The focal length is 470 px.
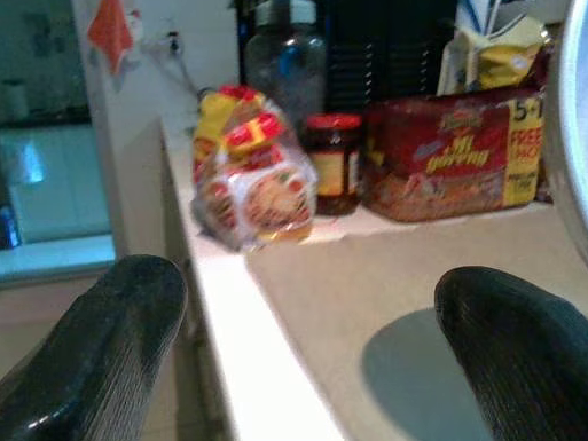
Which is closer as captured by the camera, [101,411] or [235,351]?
[101,411]

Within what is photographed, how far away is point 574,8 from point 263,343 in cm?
22.9

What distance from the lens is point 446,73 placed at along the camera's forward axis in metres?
0.65

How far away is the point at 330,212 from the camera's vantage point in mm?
517

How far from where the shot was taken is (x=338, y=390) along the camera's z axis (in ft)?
0.80

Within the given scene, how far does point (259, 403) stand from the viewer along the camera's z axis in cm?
23.7

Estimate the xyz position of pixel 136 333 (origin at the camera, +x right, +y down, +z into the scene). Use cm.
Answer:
(-2.5, 1.8, 7.3)

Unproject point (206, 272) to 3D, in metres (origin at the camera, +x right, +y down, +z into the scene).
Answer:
(-0.075, 0.044, 0.394)

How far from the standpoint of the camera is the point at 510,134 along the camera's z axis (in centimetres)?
49.4

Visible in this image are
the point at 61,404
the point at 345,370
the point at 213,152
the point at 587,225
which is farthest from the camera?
the point at 213,152

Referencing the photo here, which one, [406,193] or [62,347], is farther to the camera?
[406,193]

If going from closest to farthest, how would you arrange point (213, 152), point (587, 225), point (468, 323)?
point (468, 323) < point (587, 225) < point (213, 152)

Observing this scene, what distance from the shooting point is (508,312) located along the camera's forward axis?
0.08 metres

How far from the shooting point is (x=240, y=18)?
78.0cm

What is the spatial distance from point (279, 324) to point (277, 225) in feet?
0.46

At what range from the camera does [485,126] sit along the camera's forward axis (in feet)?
1.58

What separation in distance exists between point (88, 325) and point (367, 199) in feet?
1.57

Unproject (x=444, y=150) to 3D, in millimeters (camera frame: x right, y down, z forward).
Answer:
(150, -70, 477)

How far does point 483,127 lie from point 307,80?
0.631 feet

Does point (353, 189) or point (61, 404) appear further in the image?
point (353, 189)

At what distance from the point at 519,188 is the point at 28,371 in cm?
53.6

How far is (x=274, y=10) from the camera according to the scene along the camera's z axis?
502mm

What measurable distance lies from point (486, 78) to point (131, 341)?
62.0 cm
